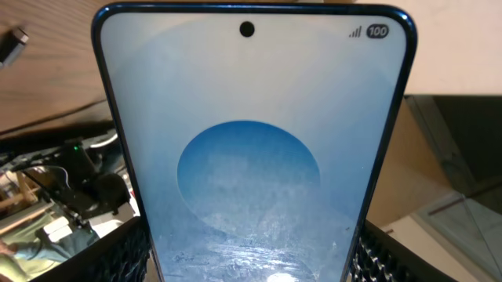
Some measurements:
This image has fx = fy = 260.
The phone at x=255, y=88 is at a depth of 0.07 m.
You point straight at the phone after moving 0.00 m to the right and 0.06 m up.
